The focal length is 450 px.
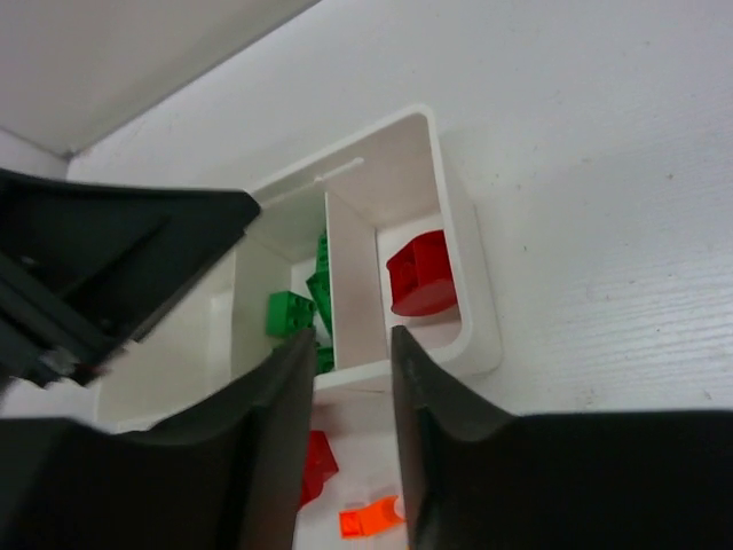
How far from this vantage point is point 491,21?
1.175 ft

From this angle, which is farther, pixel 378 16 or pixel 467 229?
pixel 378 16

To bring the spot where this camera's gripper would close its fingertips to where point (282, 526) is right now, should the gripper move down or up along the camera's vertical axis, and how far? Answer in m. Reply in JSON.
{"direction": "down", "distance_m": 0.029}

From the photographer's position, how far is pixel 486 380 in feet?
0.90

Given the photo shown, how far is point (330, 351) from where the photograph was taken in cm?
32.3

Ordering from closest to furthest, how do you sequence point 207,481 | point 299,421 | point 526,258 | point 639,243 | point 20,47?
point 207,481 < point 299,421 < point 639,243 < point 526,258 < point 20,47

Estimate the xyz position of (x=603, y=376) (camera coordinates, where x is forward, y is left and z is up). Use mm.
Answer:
(242, -126, -53)

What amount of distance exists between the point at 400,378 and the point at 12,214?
0.471 feet

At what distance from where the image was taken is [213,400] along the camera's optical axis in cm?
8.8

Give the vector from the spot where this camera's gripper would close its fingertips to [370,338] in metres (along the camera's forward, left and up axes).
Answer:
(0.145, -0.006, -0.020)

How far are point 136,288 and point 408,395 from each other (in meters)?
0.12

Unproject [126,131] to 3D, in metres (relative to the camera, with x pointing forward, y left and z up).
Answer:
(0.680, 0.367, 0.223)

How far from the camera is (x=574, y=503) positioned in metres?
0.03

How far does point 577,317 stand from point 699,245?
0.07m

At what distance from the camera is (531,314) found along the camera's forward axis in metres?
0.27

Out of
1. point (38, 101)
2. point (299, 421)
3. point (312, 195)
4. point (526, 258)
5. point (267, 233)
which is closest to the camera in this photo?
point (299, 421)

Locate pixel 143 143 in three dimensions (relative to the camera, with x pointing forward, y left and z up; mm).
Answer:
(633, 317, 190)

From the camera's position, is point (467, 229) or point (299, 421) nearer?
point (299, 421)

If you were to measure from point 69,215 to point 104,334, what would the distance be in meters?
0.04

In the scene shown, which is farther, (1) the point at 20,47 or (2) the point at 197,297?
(1) the point at 20,47

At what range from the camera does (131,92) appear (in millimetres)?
668

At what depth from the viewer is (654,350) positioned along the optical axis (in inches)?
9.16

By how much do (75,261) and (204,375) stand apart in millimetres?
274

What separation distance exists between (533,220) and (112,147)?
2.175 feet

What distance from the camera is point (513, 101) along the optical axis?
32.4cm

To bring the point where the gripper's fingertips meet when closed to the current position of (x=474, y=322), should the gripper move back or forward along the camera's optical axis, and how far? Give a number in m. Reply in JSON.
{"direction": "forward", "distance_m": 0.049}

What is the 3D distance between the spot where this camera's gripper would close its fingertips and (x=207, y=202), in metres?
0.08
